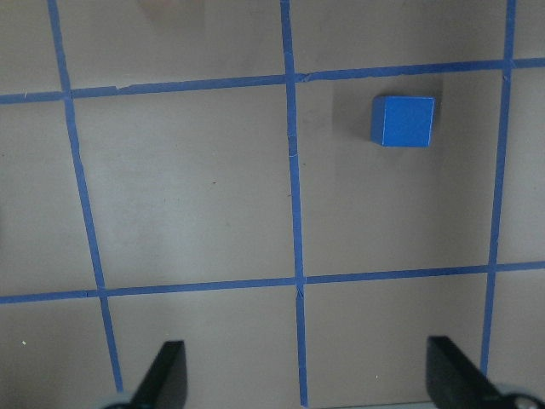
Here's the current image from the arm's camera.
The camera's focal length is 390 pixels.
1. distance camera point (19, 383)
52.5 centimetres
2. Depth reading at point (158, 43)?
42.1 centimetres
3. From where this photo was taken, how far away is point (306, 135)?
44.7 centimetres
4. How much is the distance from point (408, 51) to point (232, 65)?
19.1 centimetres
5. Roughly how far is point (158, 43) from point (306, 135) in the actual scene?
18.7 centimetres
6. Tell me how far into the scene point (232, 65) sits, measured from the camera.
42.7 centimetres
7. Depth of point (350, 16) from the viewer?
41.6 centimetres
